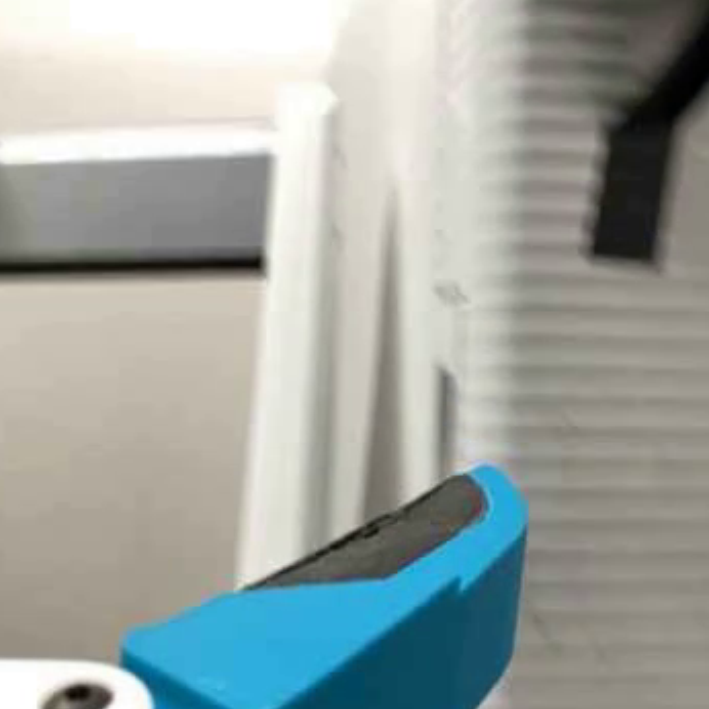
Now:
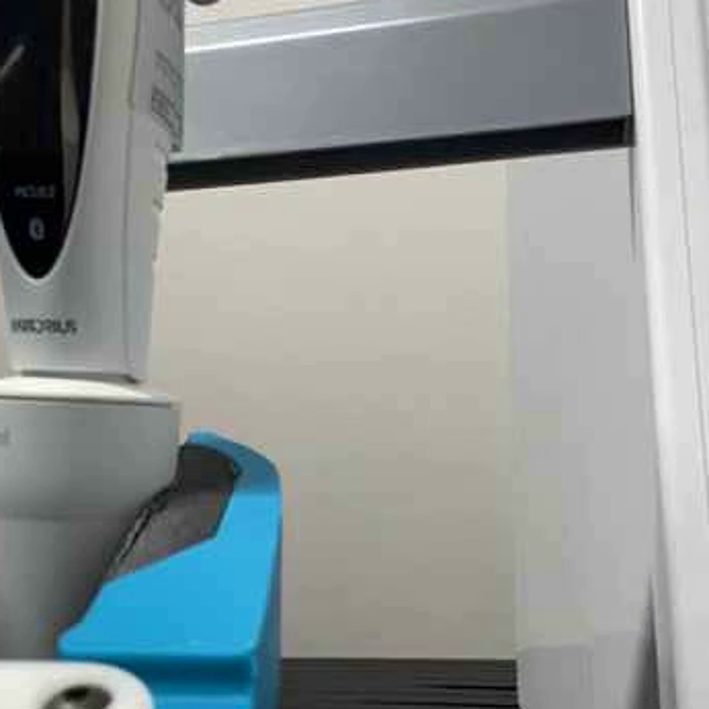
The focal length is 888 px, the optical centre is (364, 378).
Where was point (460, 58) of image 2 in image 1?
[138, 195]
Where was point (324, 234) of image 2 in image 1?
[186, 308]
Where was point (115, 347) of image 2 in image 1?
moved
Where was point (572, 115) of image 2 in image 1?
[223, 253]
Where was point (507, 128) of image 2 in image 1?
[169, 258]
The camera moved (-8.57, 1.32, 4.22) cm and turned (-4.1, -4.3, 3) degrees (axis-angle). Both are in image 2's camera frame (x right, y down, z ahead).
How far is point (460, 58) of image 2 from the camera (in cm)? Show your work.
Match in image 1: (138, 195)
Lens distortion: small
Without the rotation = (138, 195) rotated by (4.1, 4.3, -3) degrees = (194, 142)
Disparity in x = 194 - 460 = -266 px
Pixels from centre = 194 - 364 = -170 px
Depth = (focal length * move right - pixels from centre * move ahead) / disparity = (888 * (-8.57) - (-170) * 4.22) / (-266) = (-7610.16 - (-717.4)) / (-266) = -6892.76 / (-266) = 25.9 cm
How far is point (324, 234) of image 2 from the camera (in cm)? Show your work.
Match in image 1: (186, 308)
Lens distortion: small
Without the rotation = (186, 308) rotated by (4.1, 4.3, -3) degrees = (248, 253)
Disparity in x = 248 - 324 = -76 px
Pixels from centre = 248 - 364 = -116 px
Depth = (focal length * move right - pixels from centre * move ahead) / disparity = (888 * (-8.57) - (-116) * 4.22) / (-76) = (-7610.16 - (-489.52)) / (-76) = -7120.64 / (-76) = 93.7 cm
